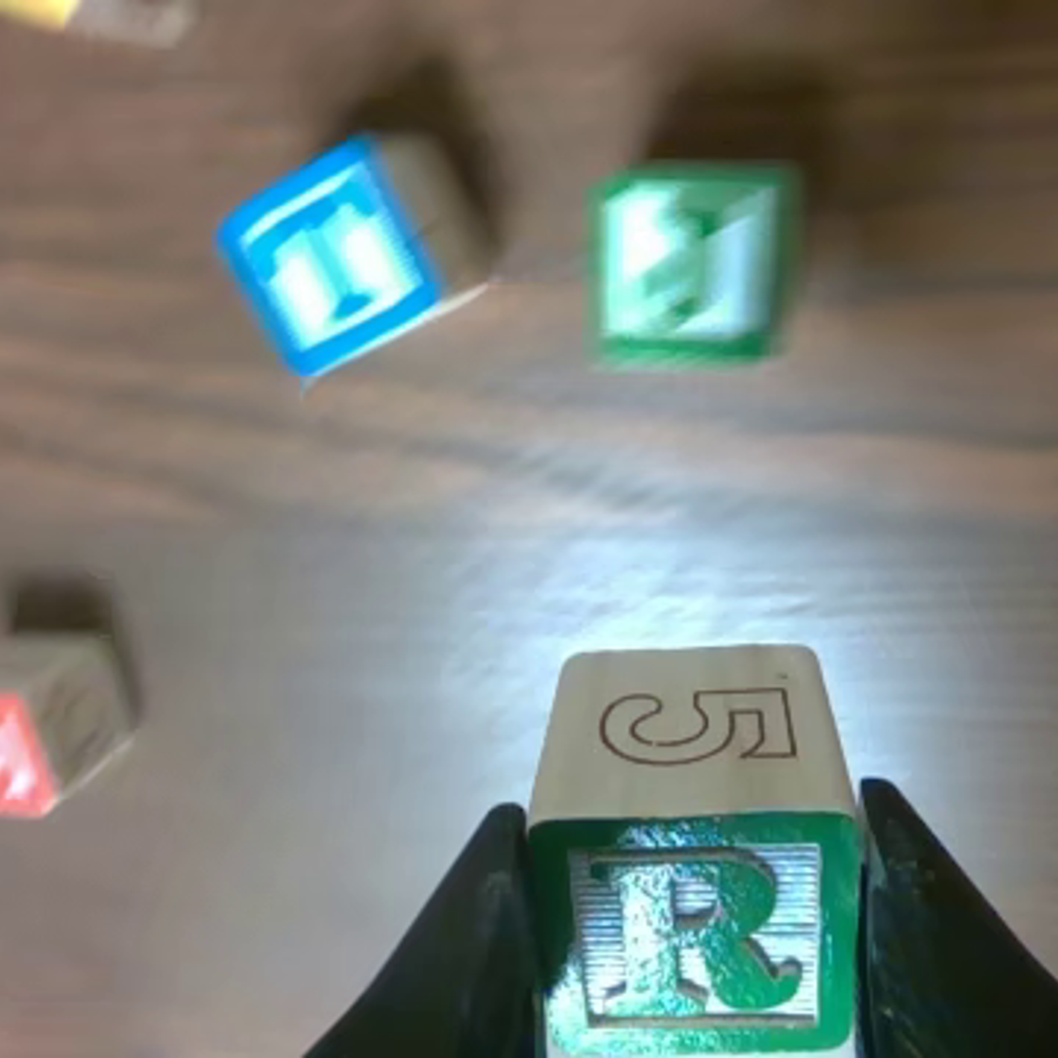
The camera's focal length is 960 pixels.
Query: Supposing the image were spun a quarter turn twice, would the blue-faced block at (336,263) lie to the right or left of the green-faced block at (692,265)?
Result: right
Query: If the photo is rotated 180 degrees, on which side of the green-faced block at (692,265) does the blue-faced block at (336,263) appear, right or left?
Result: right
